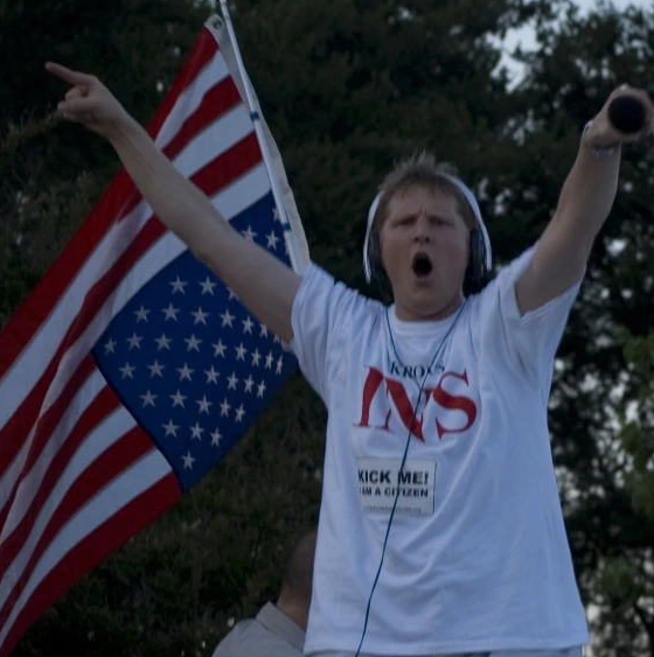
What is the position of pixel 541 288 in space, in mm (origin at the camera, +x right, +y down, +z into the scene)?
(402, -74, 5542)

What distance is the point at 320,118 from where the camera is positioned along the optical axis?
127 ft

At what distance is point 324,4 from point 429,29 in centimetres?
243

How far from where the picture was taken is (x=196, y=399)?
9.61 meters

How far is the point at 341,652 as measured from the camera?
5416 mm

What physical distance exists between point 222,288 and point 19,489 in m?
1.06

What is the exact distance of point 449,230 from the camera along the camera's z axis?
5.97 m

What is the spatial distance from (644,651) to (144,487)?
34.3 metres

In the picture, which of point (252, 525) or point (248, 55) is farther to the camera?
point (248, 55)

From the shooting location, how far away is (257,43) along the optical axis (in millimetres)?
37967

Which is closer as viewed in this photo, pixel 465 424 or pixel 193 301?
pixel 465 424

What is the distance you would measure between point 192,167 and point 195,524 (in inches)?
260

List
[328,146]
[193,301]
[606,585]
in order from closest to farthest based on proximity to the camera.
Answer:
[193,301], [606,585], [328,146]

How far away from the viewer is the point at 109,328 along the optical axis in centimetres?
960

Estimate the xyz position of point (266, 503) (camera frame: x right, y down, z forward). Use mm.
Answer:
(-357, 1039, 17535)

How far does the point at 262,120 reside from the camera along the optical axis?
9.76 meters

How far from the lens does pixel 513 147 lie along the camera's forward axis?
4023 cm

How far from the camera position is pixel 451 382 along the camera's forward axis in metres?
5.59

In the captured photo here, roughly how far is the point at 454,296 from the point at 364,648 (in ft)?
2.86

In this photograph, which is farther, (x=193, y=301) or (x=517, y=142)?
(x=517, y=142)

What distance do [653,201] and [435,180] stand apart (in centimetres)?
3580

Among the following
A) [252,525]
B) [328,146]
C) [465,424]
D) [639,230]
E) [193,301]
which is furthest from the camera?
[639,230]

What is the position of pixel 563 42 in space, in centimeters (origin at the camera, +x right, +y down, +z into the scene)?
(357, -432, 4463)
